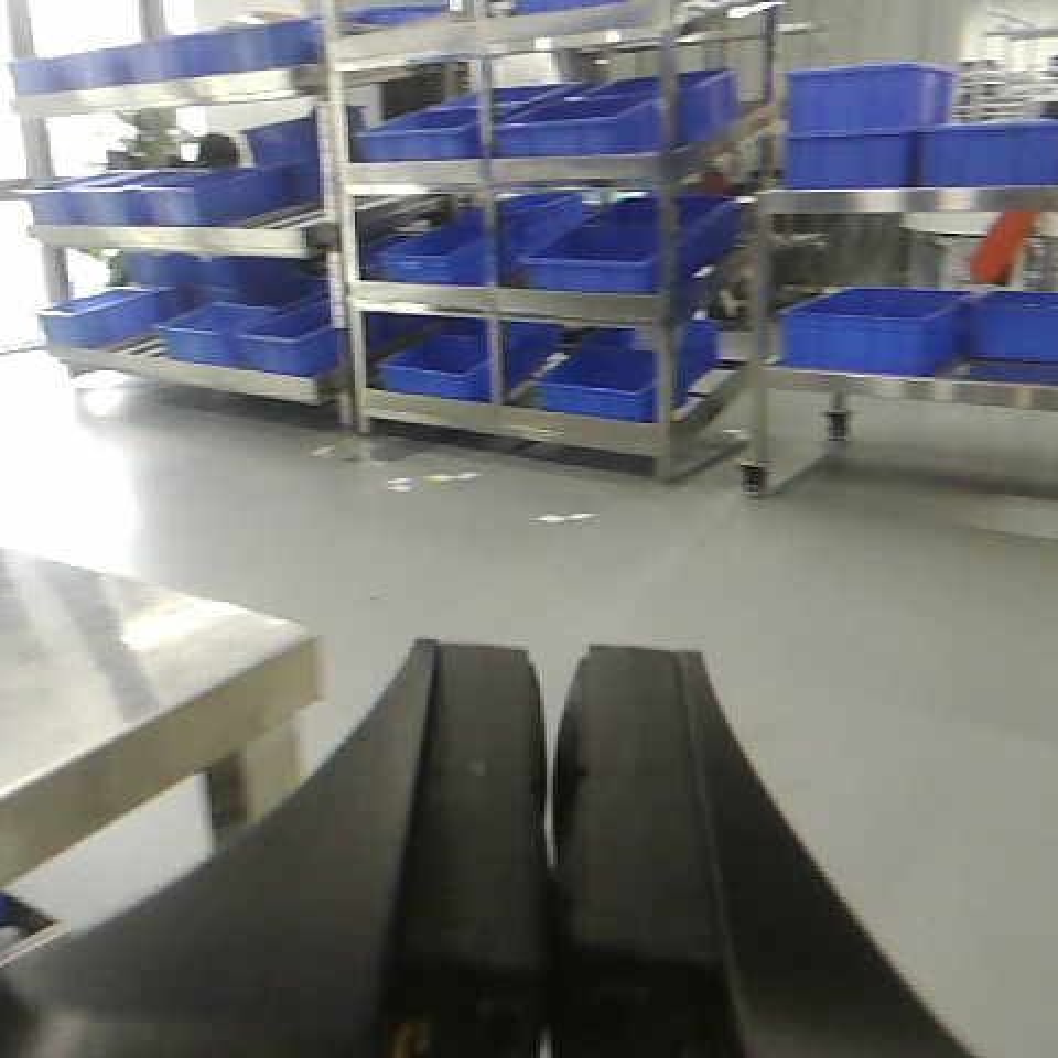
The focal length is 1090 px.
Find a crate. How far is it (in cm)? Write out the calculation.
Position in the image: (891, 98)
Edge pixels: (870, 67), (872, 128)
Size in the image = √((872 - 870)² + (128 - 67)²) = 61 px
Real size ≈ 13.8 cm
Distance from the camera = focal length · real size / size in the image = 1090 · 13.8 / 61 = 246.6 cm
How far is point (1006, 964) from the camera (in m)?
1.322
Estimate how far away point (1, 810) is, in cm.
42.9
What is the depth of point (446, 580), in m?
2.484
